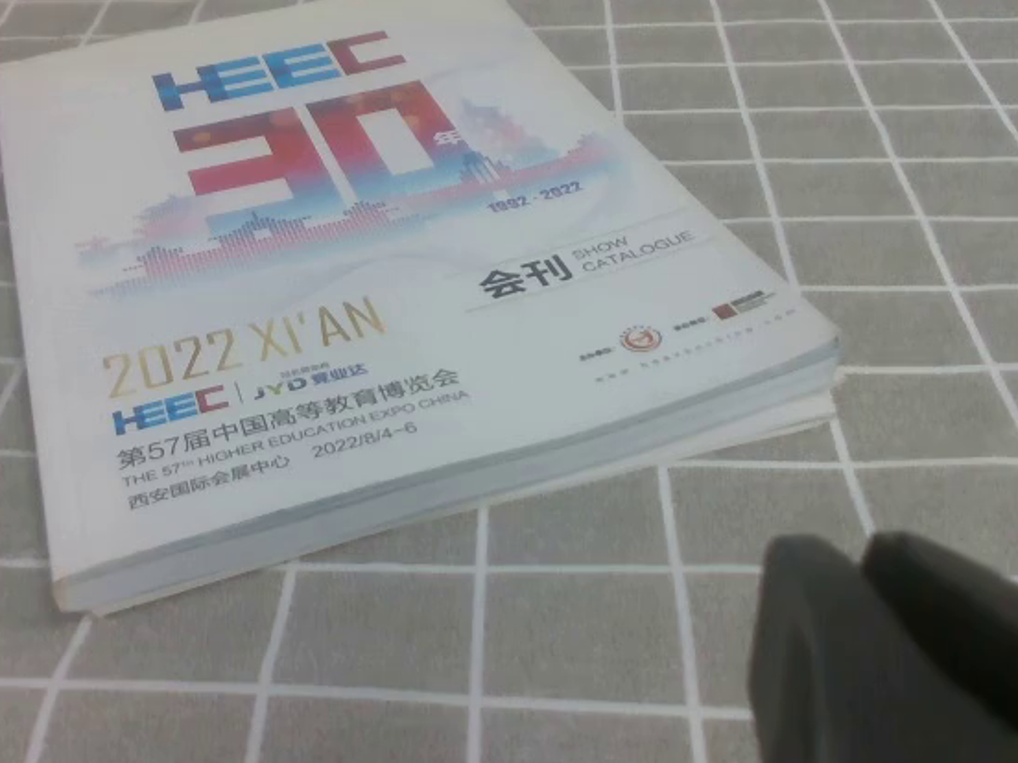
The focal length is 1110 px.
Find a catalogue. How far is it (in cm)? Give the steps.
Position in the image: (395, 277)
Edges: (24, 347), (687, 191)
Size in the image = sqrt((687 - 24)**2 + (347 - 191)**2) = 681 px
Actual size ~ 21.1 cm
Depth = focal length * actual size / size in the image = 1110 * 21.1 / 681 = 34.4 cm
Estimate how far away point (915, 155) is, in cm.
40.1
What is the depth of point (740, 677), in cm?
24.6
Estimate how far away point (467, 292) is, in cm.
33.2
